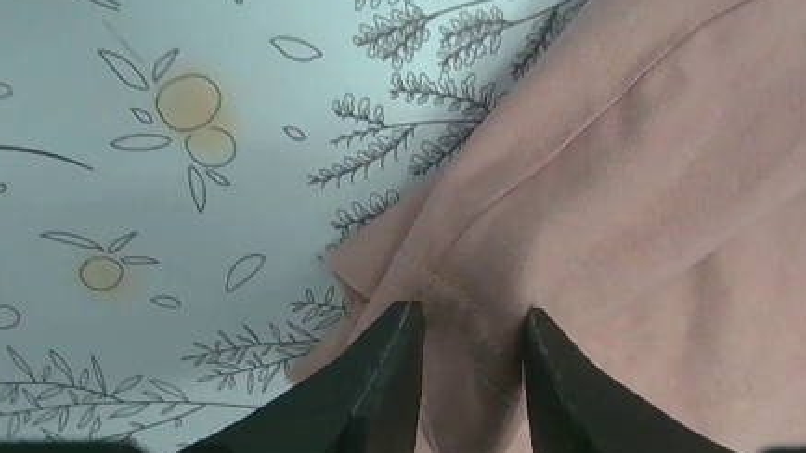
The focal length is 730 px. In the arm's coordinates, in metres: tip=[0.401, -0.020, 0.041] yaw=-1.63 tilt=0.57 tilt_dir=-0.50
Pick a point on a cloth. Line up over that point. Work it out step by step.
Cloth: pixel (782, 184)
Going straight down, the gripper lands at: (454, 297)
Gap right in the picture: about 0.086 m
Gap up in the picture: about 0.017 m
Picture right, in the arm's axes = (cos(yaw), sin(yaw)) = (cos(-1.63), sin(-1.63)) = (-0.059, -0.998)
Picture up, in the arm's axes = (-sin(yaw), cos(yaw)) = (0.998, -0.059)
Move = gap right * picture right + gap up * picture up = 0.086 * (-0.059, -0.998) + 0.017 * (0.998, -0.059) = (0.012, -0.087) m
Target = tip + move = (0.401, -0.020) + (0.012, -0.087) = (0.413, -0.107) m
Distance to move = sqrt(0.012^2 + (-0.087)^2) = 0.088 m
Already lined up (within 0.02 m)? 0.088 >= 0.02, so no
